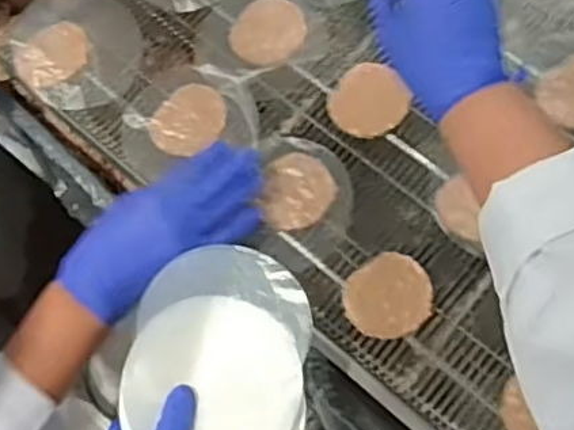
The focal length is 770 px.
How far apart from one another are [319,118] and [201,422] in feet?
0.976

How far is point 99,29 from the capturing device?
0.733 meters

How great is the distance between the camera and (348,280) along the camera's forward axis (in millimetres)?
645

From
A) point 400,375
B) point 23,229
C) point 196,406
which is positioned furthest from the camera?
point 23,229

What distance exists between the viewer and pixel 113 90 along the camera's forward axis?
707mm

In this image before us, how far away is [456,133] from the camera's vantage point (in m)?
0.525

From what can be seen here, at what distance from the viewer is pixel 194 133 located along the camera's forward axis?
68.5 cm

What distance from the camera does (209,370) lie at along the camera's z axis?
21.35 inches

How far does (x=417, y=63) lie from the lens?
55.2 cm

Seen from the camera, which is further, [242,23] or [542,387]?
[242,23]

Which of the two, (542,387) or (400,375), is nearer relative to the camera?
(542,387)

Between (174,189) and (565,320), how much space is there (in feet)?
0.989

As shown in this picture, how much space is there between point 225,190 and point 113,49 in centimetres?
21.2

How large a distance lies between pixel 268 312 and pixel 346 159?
0.193m

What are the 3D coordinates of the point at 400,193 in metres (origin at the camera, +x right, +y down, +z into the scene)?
(0.098, -0.019, 0.671)

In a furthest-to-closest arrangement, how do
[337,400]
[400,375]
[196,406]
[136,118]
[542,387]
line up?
[337,400], [136,118], [400,375], [196,406], [542,387]

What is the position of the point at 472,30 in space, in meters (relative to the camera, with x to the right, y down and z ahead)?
(0.128, -0.128, 0.540)

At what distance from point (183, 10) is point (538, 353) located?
47.2 centimetres

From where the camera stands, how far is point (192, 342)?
549 millimetres

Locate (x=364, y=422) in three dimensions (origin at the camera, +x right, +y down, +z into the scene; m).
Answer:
(0.074, 0.201, 0.760)

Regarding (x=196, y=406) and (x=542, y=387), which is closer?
(x=542, y=387)

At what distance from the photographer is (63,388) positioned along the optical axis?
57.3cm

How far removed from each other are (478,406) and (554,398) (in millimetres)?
197
